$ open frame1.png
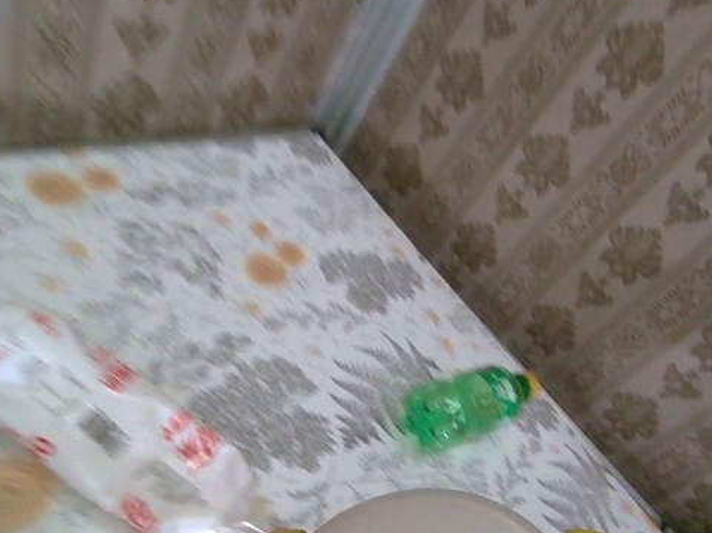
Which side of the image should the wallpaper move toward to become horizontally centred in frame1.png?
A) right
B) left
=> B
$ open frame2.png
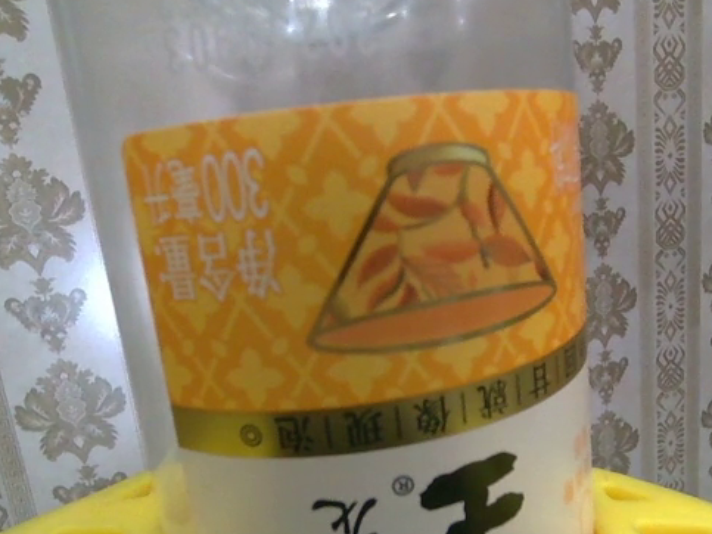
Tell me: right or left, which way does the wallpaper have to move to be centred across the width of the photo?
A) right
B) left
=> B
